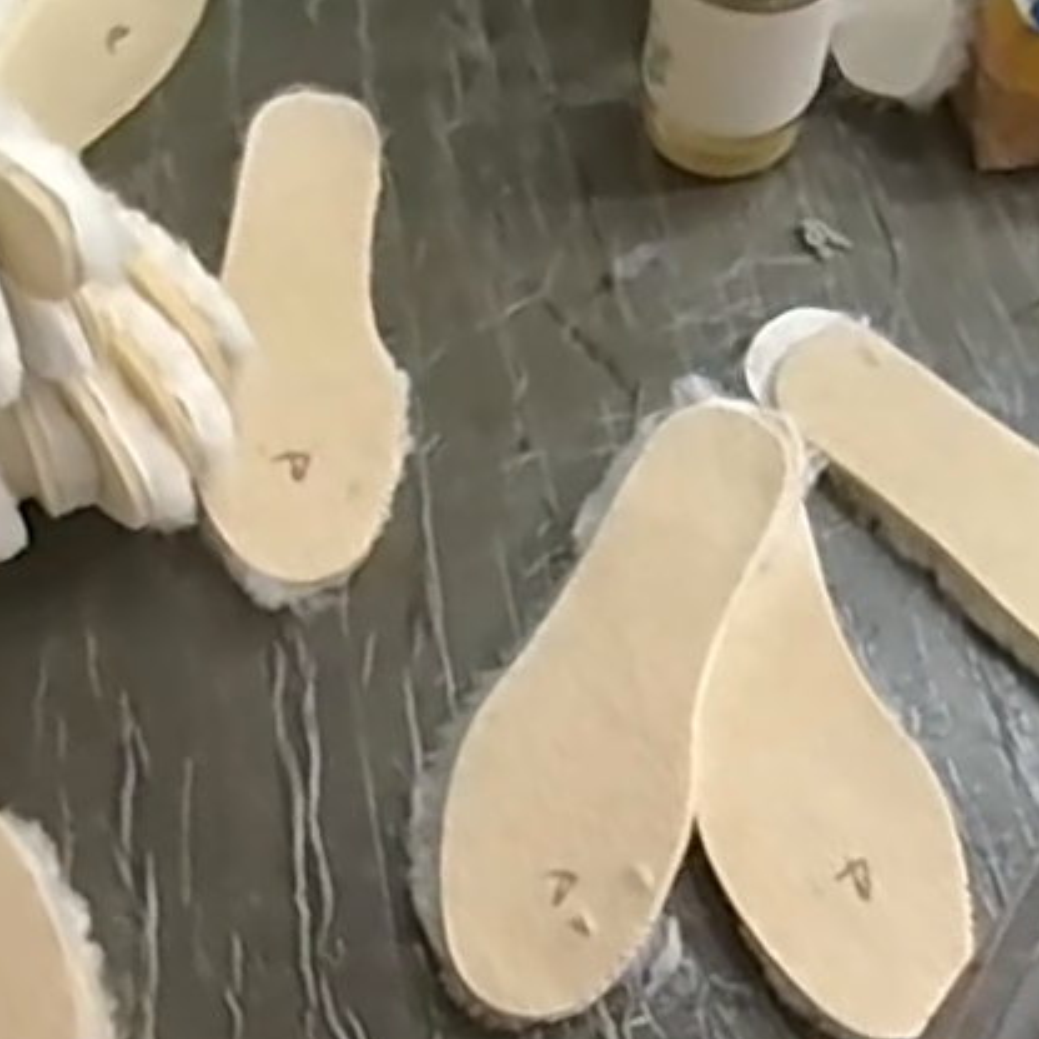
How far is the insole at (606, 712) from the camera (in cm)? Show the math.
Opposite edges: (702, 400), (494, 1027)
Actual span ≈ 26.0 cm
Span in the image = √((702 − 494)² + (1027 − 400)²) = 661 px
Focal length ≈ 1490 px
Depth = focal length × actual span ÷ span in the image = 1490 × 26.0 ÷ 661 = 58.6 cm
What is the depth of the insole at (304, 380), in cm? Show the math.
Opposite edges: (337, 94), (294, 604)
Actual span ≈ 22.9 cm
Span in the image = √((337 − 294)² + (604 − 94)²) = 512 px
Depth = focal length × actual span ÷ span in the image = 1490 × 22.9 ÷ 512 = 66.6 cm
